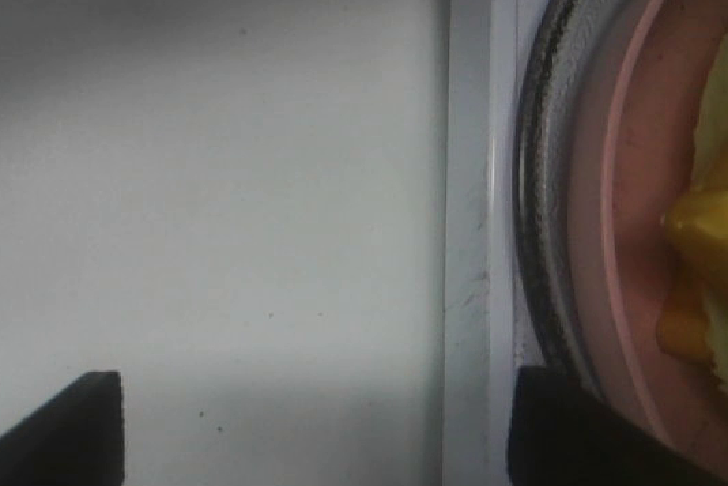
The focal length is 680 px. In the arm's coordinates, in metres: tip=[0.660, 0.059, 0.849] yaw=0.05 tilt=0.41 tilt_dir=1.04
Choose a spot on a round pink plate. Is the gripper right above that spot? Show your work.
Round pink plate: at (622, 211)
Spot straight below the gripper: (233, 325)
Error right in the image ≈ 0.109 m
Error up in the image ≈ 0.039 m
Image right, in the arm's axes = (cos(yaw), sin(yaw)) = (cos(0.05), sin(0.05)) = (0.999, 0.050)
Image up, in the arm's axes = (-sin(yaw), cos(yaw)) = (-0.050, 0.999)
Move = error right · image right + error up · image up = 0.109 · (0.999, 0.050) + 0.039 · (-0.050, 0.999) = (0.107, 0.044) m
New position = tip + move = (0.660, 0.059) + (0.107, 0.044) = (0.767, 0.103) m
Length of the move = √(0.107² + 0.044²) = 0.116 m
Lined up (within 0.02 m)? 0.116 ≥ 0.02, so no
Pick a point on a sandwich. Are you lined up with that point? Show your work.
Sandwich: at (715, 233)
Spot straight below the gripper: (233, 325)
Error right in the image ≈ 0.100 m
Error up in the image ≈ 0.032 m
Image right, in the arm's axes = (cos(yaw), sin(yaw)) = (cos(0.05), sin(0.05)) = (0.999, 0.050)
Image up, in the arm's axes = (-sin(yaw), cos(yaw)) = (-0.050, 0.999)
Move = error right · image right + error up · image up = 0.100 · (0.999, 0.050) + 0.032 · (-0.050, 0.999) = (0.098, 0.037) m
New position = tip + move = (0.660, 0.059) + (0.098, 0.037) = (0.758, 0.096) m
Length of the move = √(0.098² + 0.037²) = 0.105 m
Lined up (within 0.02 m)? 0.105 ≥ 0.02, so no
